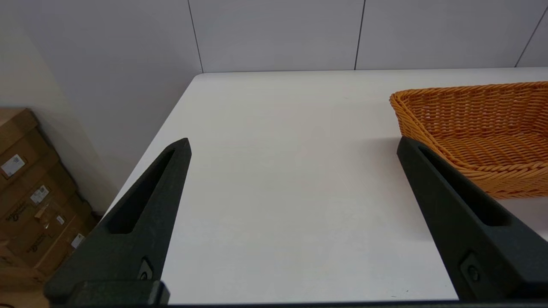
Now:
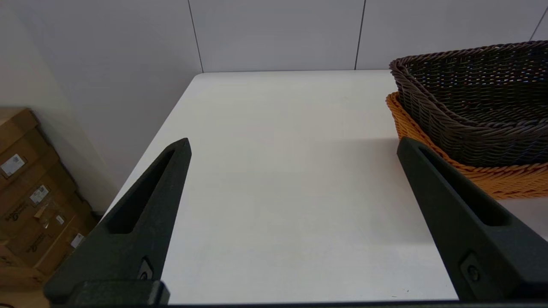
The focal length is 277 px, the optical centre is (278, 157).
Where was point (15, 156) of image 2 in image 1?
[15, 157]
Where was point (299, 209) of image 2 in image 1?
[300, 209]
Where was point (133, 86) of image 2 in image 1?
[133, 86]
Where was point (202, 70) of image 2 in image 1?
[202, 70]
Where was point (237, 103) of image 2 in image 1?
[237, 103]
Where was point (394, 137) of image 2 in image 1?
[398, 136]
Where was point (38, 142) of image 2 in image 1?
[38, 142]
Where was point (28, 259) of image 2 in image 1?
[28, 259]
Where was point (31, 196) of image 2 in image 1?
[32, 197]
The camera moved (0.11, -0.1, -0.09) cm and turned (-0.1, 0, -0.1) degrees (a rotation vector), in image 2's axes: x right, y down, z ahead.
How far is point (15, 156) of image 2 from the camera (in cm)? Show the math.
In image 1: (15, 157)
Lens distortion: small
With the camera's turn undone = (15, 157) rotated by (0.1, 0, 0.1) degrees = (15, 156)
Disparity in x = 15 - 15 = 0 px, too small to triangulate
Depth by eye ≈ 79.2 cm
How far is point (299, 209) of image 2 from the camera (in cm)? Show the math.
In image 1: (300, 209)
Lens distortion: small
With the camera's turn undone = (300, 209) rotated by (0.1, 0, 0.1) degrees = (300, 209)
Disparity in x = 300 - 299 = 1 px, too small to triangulate
Depth by eye ≈ 36.8 cm
